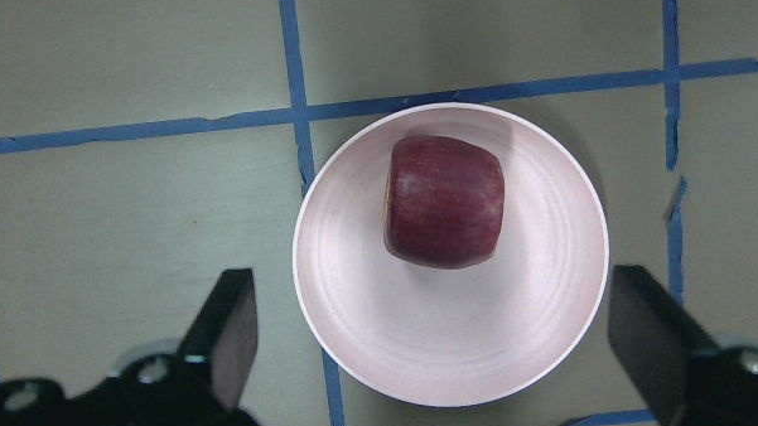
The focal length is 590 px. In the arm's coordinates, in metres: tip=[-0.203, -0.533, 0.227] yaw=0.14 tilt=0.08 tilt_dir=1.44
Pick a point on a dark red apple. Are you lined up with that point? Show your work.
Dark red apple: pixel (447, 180)
Where the gripper would land: (411, 173)
Error right in the picture ≈ 0.020 m
Error up in the picture ≈ -0.005 m
Picture right, in the arm's axes = (cos(yaw), sin(yaw)) = (cos(0.14), sin(0.14)) = (0.990, 0.140)
Picture up, in the arm's axes = (-sin(yaw), cos(yaw)) = (-0.140, 0.990)
Move = error right × picture right + error up × picture up = 0.020 × (0.990, 0.140) + (-0.005) × (-0.140, 0.990) = (0.021, -0.002) m
Goal = tip + move = (-0.203, -0.533) + (0.021, -0.002) = (-0.182, -0.535) m
Distance to move = √(0.021² + (-0.002)²) = 0.021 m
Lined up (within 0.02 m)? 0.021 ≥ 0.02, so no
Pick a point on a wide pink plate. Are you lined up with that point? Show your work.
Wide pink plate: pixel (433, 337)
Where the gripper would land: (411, 173)
Error right in the picture ≈ 0.017 m
Error up in the picture ≈ -0.126 m
Picture right, in the arm's axes = (cos(yaw), sin(yaw)) = (cos(0.14), sin(0.14)) = (0.990, 0.140)
Picture up, in the arm's axes = (-sin(yaw), cos(yaw)) = (-0.140, 0.990)
Move = error right × picture right + error up × picture up = 0.017 × (0.990, 0.140) + (-0.126) × (-0.140, 0.990) = (0.034, -0.122) m
Goal = tip + move = (-0.203, -0.533) + (0.034, -0.122) = (-0.169, -0.655) m
Distance to move = √(0.034² + (-0.122)²) = 0.127 m
Lined up (within 0.02 m)? 0.127 ≥ 0.02, so no
